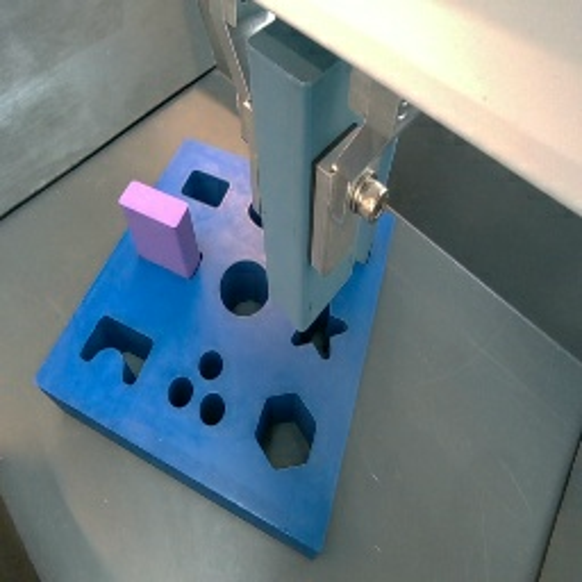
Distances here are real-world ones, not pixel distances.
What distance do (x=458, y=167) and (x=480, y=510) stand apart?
234 millimetres

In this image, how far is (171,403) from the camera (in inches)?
10.49

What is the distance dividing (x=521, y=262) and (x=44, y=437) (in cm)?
44.8

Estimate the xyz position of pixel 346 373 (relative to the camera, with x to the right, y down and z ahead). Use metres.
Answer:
(0.048, 0.048, 0.271)

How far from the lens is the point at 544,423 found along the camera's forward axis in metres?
0.31

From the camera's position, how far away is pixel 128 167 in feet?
1.42

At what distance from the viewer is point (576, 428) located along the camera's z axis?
1.009ft

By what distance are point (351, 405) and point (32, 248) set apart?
0.35 m

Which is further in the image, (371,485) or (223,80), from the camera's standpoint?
(223,80)

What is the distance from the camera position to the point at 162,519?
272 mm

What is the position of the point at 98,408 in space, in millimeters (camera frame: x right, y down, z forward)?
(-135, 64, 257)

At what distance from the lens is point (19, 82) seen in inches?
15.34

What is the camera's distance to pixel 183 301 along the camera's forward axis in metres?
0.29

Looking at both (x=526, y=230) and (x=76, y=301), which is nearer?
(x=526, y=230)

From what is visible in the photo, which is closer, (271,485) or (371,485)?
(271,485)

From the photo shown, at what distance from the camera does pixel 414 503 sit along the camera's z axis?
0.28 metres

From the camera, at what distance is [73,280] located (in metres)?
0.36

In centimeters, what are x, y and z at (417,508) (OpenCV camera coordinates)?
(10.5, 12.9, 27.9)

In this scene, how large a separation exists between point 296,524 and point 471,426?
176 mm

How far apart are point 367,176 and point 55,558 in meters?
0.30

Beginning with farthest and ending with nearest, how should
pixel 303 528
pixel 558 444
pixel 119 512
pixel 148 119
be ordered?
1. pixel 148 119
2. pixel 558 444
3. pixel 119 512
4. pixel 303 528

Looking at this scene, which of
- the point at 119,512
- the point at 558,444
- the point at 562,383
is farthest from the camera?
the point at 562,383

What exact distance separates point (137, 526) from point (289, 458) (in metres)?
0.12
